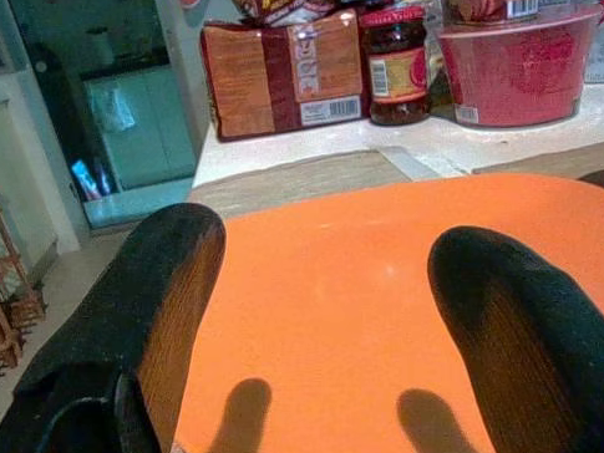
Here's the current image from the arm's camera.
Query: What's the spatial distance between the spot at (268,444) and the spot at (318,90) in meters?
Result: 0.425 m
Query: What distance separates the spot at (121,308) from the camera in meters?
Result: 0.068 m
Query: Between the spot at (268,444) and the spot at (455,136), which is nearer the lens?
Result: The spot at (268,444)
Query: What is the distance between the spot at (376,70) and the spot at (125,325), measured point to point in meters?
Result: 0.459 m
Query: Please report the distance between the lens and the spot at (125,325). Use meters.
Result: 0.066 m
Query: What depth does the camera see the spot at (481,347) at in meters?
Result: 0.088 m
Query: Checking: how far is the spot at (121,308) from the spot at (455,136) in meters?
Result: 0.414 m
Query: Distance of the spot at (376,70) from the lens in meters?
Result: 0.484 m
